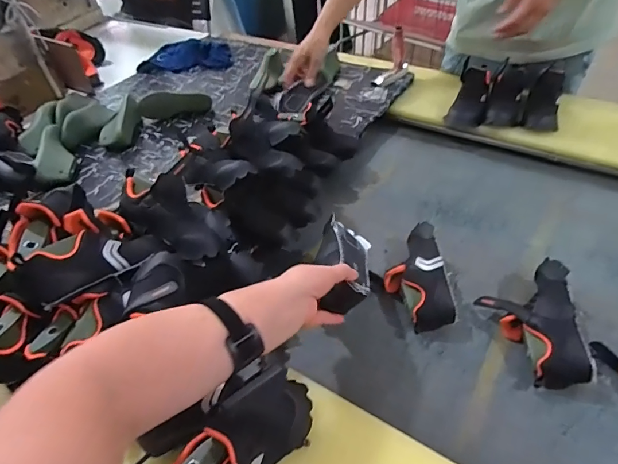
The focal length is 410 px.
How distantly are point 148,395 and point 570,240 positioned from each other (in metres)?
0.81

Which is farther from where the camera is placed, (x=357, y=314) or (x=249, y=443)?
(x=357, y=314)

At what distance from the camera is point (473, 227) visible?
0.85m

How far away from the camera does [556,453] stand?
0.53 meters

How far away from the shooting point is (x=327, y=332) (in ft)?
2.17

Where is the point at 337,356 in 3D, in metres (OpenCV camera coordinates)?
(0.044, 0.193, 0.629)

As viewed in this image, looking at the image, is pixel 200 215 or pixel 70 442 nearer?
pixel 70 442

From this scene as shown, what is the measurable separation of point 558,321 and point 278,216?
0.46 meters

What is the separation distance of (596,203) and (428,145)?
38.5 centimetres

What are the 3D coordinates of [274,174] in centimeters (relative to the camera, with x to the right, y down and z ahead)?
(-6.0, -9.7, 70.4)

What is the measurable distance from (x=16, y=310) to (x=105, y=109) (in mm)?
675

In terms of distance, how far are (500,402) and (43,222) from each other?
67.7cm

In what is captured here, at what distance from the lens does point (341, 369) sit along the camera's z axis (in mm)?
612

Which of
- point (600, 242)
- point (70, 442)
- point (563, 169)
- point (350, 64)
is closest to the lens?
point (70, 442)

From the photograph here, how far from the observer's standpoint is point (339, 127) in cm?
105.0

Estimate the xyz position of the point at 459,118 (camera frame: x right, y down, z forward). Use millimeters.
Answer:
(366, -275, 1024)

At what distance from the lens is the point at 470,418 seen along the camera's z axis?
0.56 m

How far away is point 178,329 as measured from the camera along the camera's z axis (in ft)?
1.16

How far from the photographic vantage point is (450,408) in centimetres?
56.8

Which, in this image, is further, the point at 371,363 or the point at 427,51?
the point at 427,51

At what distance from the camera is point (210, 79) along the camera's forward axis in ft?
4.03

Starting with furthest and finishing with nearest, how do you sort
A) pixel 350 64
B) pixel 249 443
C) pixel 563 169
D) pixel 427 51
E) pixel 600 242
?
pixel 427 51, pixel 350 64, pixel 563 169, pixel 600 242, pixel 249 443

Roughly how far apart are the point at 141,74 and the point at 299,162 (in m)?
0.81
